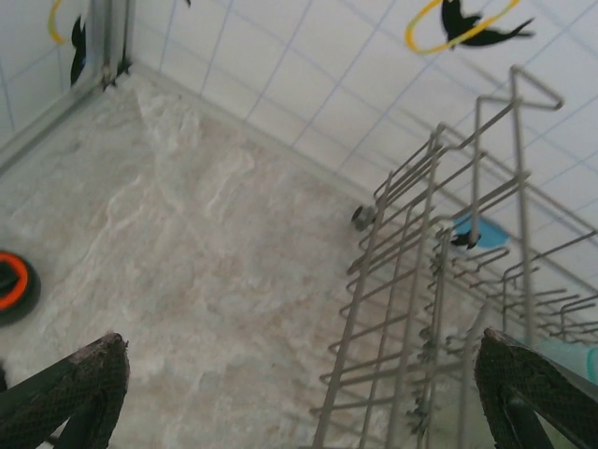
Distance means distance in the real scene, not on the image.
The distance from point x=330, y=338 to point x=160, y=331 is 17.3 cm.
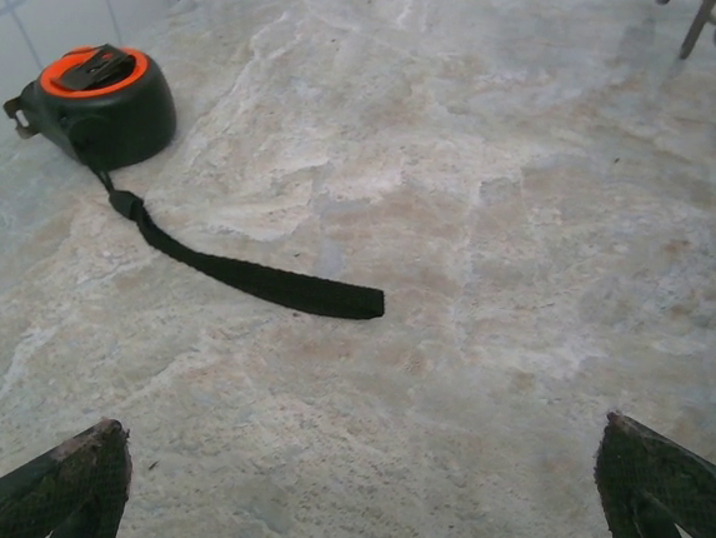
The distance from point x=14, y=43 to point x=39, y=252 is 19.2 cm.
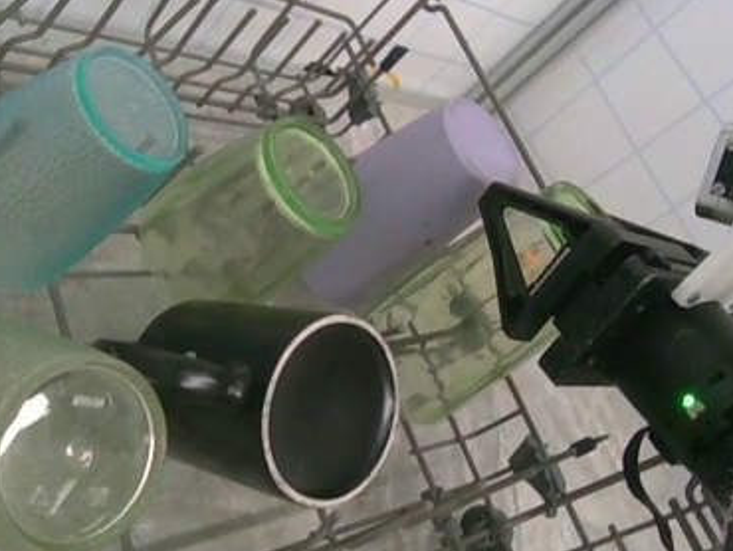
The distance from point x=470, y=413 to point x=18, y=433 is 42.0 cm.
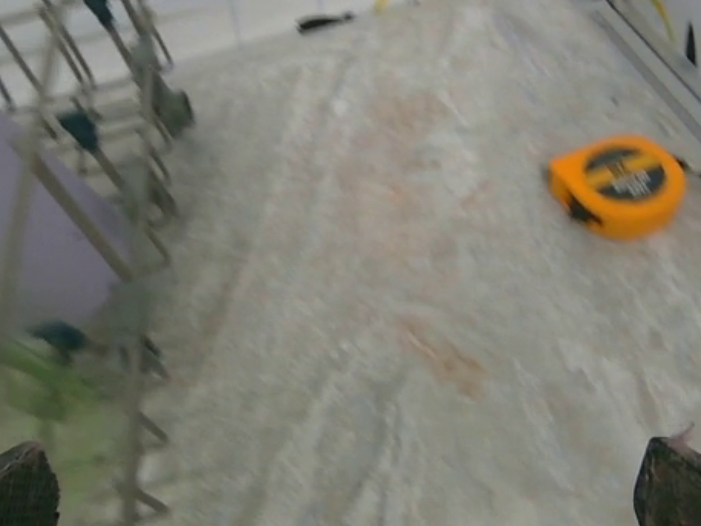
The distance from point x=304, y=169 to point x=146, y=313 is 13.4 cm.
